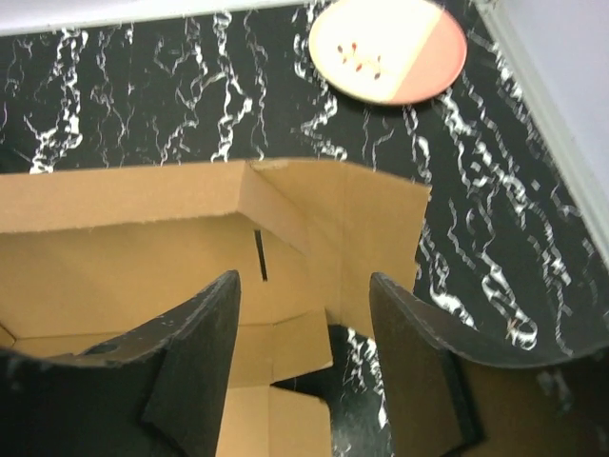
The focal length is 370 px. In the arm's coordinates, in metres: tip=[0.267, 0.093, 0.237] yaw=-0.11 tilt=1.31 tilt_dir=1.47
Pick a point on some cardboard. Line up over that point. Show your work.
Cardboard: pixel (98, 242)
Where the gripper would land: (316, 348)
Offset right in the picture ≈ -0.168 m
Offset up in the picture ≈ 0.071 m
Picture right, in the arm's axes = (cos(yaw), sin(yaw)) = (cos(-0.11), sin(-0.11)) = (0.994, -0.110)
Picture up, in the arm's axes = (-sin(yaw), cos(yaw)) = (0.110, 0.994)
Move = offset right * picture right + offset up * picture up = -0.168 * (0.994, -0.110) + 0.071 * (0.110, 0.994) = (-0.159, 0.089) m
Target = tip + move = (0.267, 0.093) + (-0.159, 0.089) = (0.108, 0.182) m
Distance to move = sqrt((-0.159)^2 + 0.089^2) = 0.182 m
Lined up before moving (within 0.02 m)? 0.182 >= 0.02, so no
